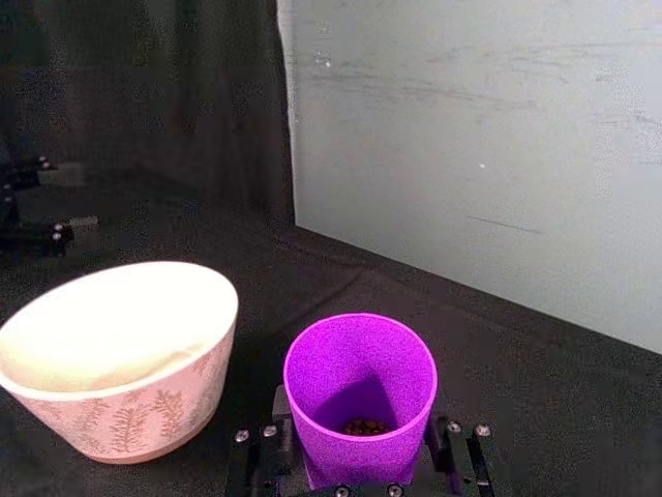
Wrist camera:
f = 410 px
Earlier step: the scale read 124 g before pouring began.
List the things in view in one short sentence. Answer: There is a purple cup with small brown pieces in it, a leaf-patterned bowl, black gripper parts, a black cloth, a dark curtain and a grey panel.
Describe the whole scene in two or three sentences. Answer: A gripper at the bottom of the view holds a purple cup with some small brown pieces inside. To its left, a pale bowl with a leafy pattern sits on a black cloth surface. A grey panel and a dark curtain form the background, and part of another black mechanical device shows at the left edge.
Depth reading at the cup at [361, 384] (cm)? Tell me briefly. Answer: 17 cm or so.
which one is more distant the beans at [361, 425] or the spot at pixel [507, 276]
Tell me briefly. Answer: The spot at pixel [507, 276], I'd say.
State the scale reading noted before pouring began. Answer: The scale read 124 g before pouring began.
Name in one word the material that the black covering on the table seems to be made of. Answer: Fabric
